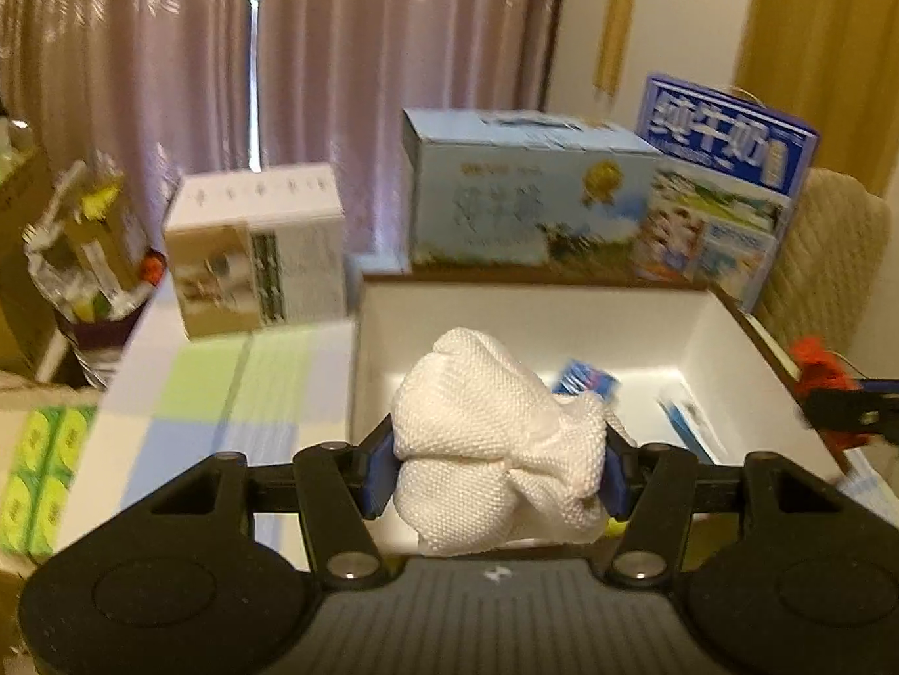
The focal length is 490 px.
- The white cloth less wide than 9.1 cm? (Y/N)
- Y.
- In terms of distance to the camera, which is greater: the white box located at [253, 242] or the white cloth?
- The white box.
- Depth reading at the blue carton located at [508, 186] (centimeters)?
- 48.3 cm.
